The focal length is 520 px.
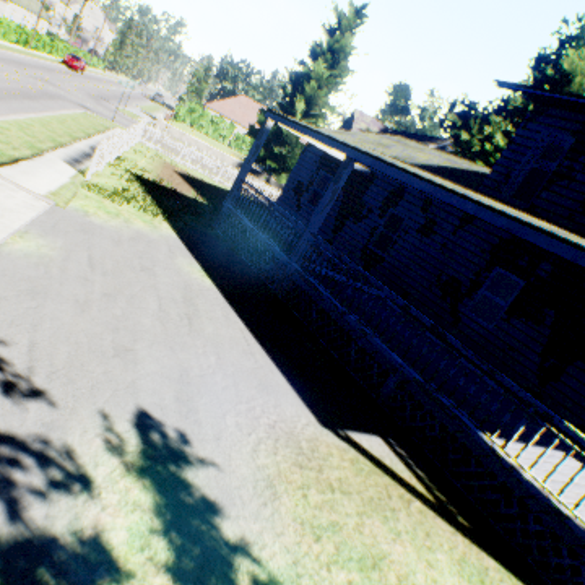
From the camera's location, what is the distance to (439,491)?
28.6 feet

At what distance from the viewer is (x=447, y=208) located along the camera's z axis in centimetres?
1742

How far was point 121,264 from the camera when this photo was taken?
10.6 m

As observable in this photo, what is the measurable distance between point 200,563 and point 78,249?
23.8 feet

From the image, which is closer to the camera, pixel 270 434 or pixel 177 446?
pixel 177 446

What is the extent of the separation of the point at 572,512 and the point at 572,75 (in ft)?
101

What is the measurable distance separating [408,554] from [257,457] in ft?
7.31

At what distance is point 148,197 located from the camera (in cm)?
1778

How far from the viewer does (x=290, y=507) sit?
6.16m

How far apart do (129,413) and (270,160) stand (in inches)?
1614

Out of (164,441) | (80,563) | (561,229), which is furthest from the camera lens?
(561,229)

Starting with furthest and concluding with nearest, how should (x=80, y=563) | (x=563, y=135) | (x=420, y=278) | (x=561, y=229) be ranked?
(x=420, y=278), (x=563, y=135), (x=561, y=229), (x=80, y=563)

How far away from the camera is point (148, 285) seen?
1031cm

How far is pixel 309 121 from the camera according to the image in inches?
1764

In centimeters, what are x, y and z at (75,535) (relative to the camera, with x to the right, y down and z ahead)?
(-186, 208, 420)

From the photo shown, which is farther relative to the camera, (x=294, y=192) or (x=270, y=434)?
(x=294, y=192)

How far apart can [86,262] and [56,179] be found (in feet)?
16.6

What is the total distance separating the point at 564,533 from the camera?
789cm

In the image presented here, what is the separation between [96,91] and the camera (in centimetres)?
4761

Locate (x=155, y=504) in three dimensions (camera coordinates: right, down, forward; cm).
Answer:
(-139, 213, 502)

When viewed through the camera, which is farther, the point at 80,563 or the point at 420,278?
the point at 420,278

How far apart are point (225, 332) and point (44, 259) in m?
3.59

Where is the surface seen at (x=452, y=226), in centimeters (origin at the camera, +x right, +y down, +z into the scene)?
(494, -203, 1707)
